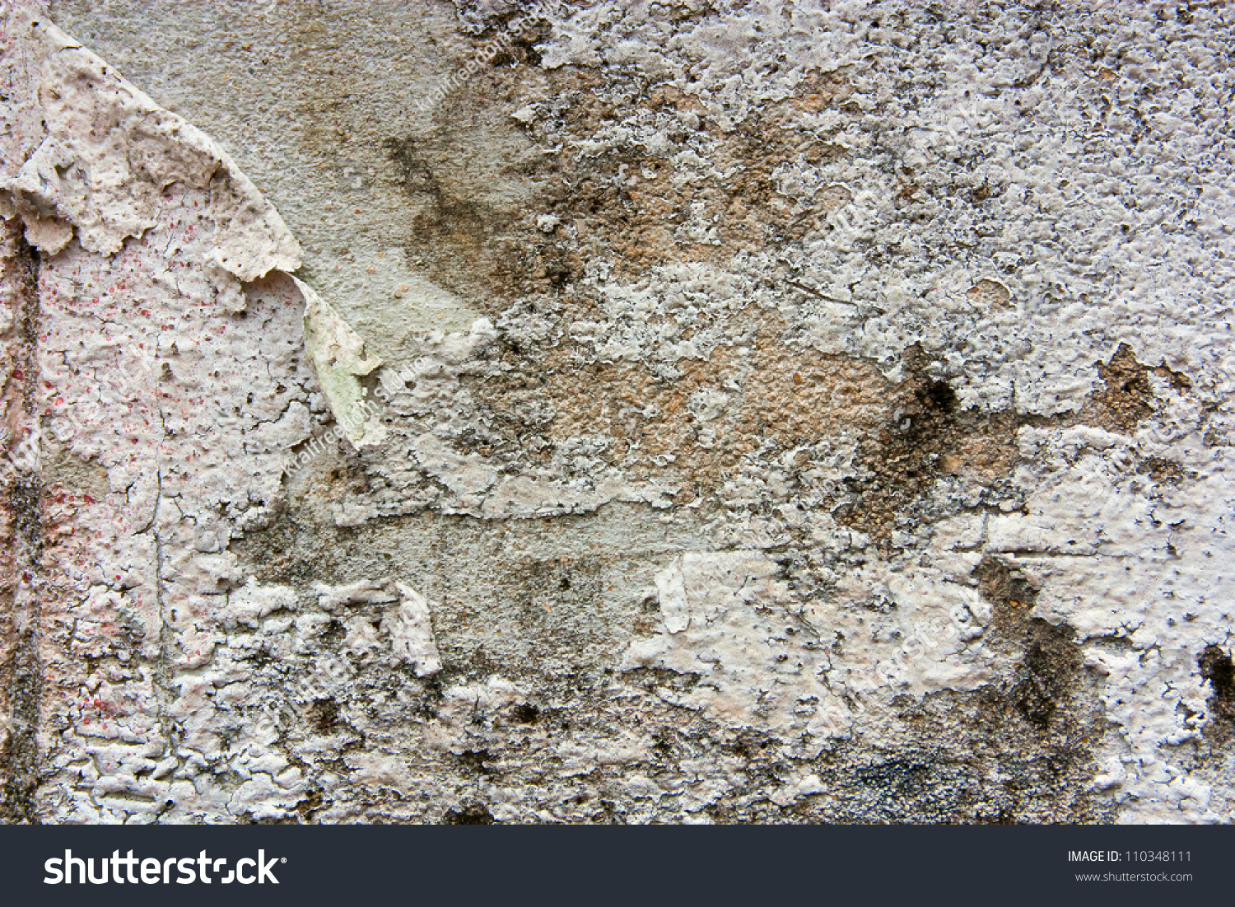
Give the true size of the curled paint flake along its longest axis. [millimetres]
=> 60 millimetres
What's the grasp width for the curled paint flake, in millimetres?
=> 20 millimetres
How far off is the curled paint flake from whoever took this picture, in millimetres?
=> 266 millimetres
